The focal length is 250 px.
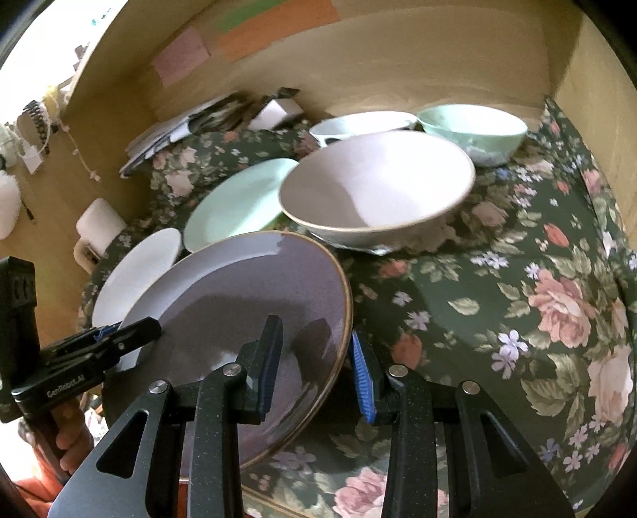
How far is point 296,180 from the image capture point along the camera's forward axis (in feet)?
0.694

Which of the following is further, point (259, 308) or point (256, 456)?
point (259, 308)

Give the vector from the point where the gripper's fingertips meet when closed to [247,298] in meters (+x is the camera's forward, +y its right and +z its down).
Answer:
(0.029, -0.044, -0.013)

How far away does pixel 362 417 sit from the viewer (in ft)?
0.361

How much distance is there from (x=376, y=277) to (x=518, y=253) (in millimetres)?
114

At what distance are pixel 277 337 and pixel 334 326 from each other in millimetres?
28

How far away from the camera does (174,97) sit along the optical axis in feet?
1.227

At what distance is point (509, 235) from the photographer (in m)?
0.150

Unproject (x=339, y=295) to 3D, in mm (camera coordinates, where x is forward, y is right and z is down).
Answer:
(120, 13, 16)

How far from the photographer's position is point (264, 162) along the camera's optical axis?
34.5cm

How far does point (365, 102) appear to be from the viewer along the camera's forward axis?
0.319 meters

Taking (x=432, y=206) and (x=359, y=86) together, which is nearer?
(x=432, y=206)

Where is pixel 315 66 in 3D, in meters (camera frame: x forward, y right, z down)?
(0.290, 0.006, -0.302)

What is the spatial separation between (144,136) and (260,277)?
1.676ft

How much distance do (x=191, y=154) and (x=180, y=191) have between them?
0.075 metres

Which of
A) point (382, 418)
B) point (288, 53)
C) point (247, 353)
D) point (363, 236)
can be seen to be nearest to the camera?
point (382, 418)

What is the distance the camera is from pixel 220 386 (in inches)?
2.64

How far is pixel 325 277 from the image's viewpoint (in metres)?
0.133

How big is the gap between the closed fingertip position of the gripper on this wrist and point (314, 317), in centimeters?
1.1

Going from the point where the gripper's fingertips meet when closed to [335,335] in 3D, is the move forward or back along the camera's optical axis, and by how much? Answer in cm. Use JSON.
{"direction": "back", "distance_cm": 2.2}

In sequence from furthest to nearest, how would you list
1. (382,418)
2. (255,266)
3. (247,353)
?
(255,266) → (247,353) → (382,418)

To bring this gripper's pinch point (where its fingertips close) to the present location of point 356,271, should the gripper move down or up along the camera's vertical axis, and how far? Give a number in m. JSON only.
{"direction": "up", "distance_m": 0.031}

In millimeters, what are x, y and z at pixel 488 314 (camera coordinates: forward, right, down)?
(116, 104, 30)

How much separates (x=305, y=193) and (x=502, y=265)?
0.170 metres

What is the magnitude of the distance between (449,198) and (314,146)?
9.25 inches

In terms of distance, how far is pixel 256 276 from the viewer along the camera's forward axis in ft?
0.544

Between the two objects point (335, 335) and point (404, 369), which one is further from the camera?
point (335, 335)
